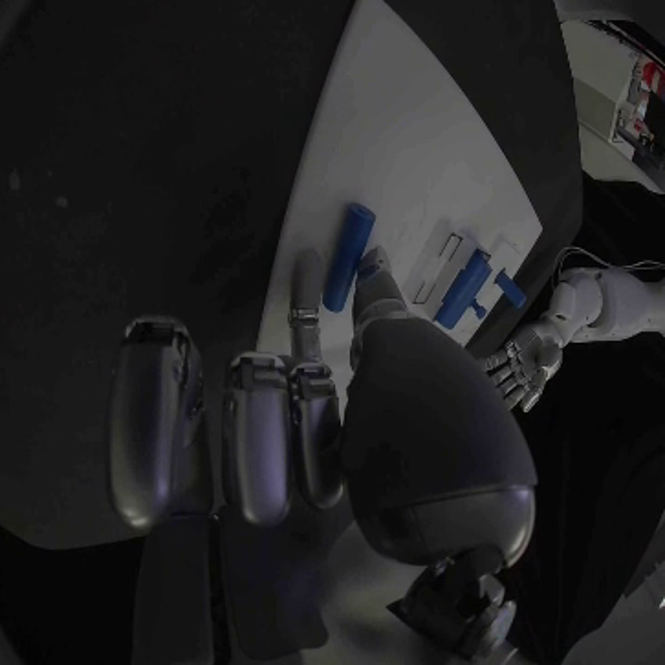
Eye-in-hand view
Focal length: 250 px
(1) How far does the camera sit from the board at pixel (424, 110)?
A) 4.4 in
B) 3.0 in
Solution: A) 4.4 in
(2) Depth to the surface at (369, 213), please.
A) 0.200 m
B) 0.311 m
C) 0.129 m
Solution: C) 0.129 m
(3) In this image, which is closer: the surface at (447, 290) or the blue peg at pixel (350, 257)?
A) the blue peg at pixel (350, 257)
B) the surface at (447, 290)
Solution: A) the blue peg at pixel (350, 257)
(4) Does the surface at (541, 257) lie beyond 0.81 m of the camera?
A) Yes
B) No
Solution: B) No
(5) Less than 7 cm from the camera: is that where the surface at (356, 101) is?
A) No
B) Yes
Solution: A) No
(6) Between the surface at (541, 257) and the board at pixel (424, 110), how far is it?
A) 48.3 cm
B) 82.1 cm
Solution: A) 48.3 cm
